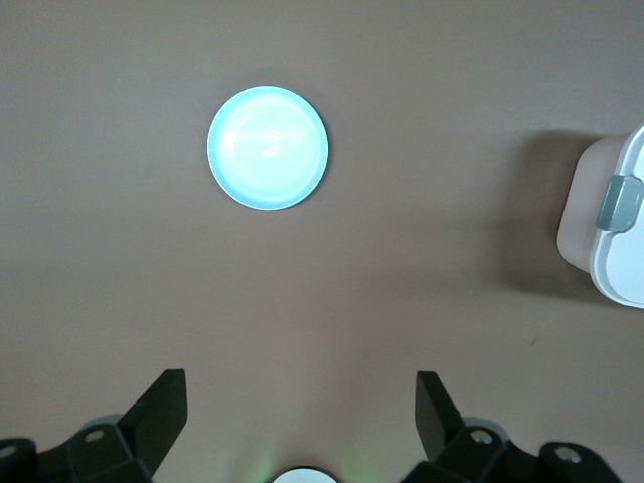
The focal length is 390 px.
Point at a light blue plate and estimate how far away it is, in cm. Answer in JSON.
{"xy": [267, 136], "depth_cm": 59.2}
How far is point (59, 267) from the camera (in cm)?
65.7
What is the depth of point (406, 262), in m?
0.629
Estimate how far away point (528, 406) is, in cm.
66.8
